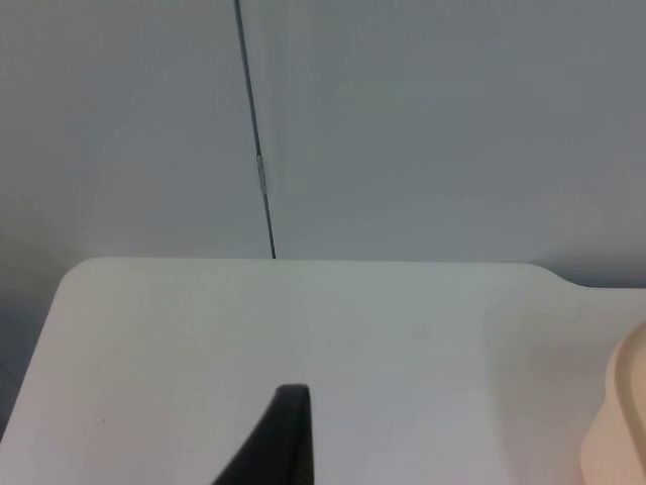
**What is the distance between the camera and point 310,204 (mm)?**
590 mm

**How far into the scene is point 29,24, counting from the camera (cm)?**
45.2 cm

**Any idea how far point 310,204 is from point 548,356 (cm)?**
26.2 cm

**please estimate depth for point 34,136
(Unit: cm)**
53.5 cm

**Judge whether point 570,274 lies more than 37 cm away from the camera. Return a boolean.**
true

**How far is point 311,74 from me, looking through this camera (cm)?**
47.7 cm

